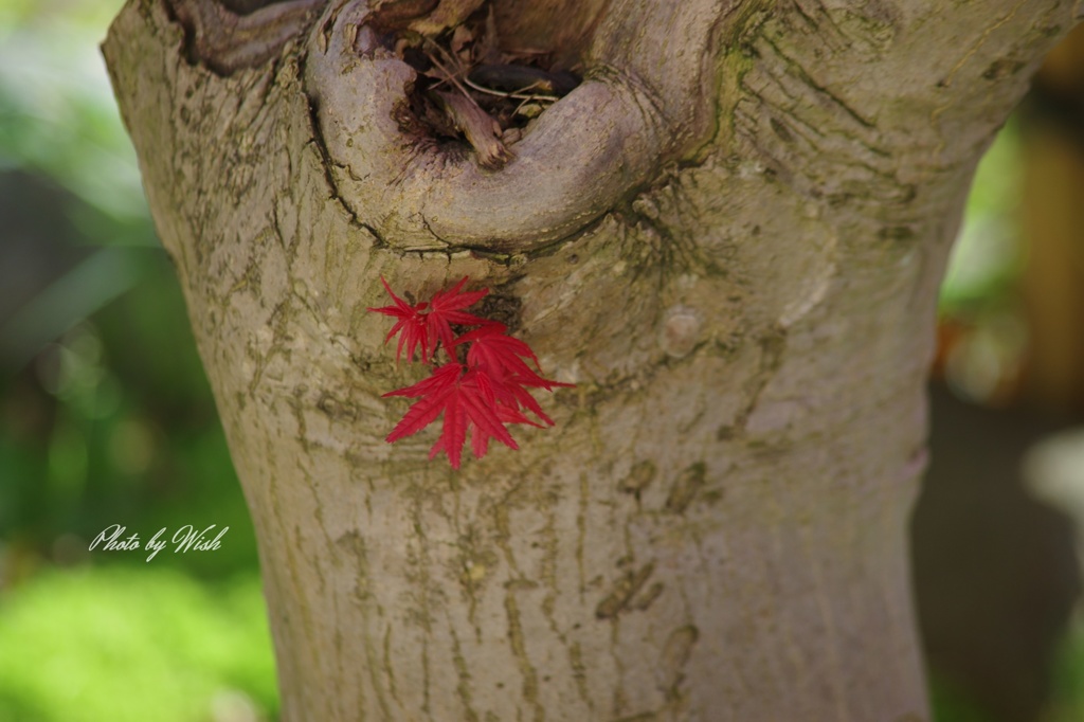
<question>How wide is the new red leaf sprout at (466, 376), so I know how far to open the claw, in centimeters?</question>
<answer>Around 7.2cm across.</answer>
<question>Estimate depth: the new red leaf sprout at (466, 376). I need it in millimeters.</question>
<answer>The new red leaf sprout at (466, 376) sits about 468mm away.</answer>
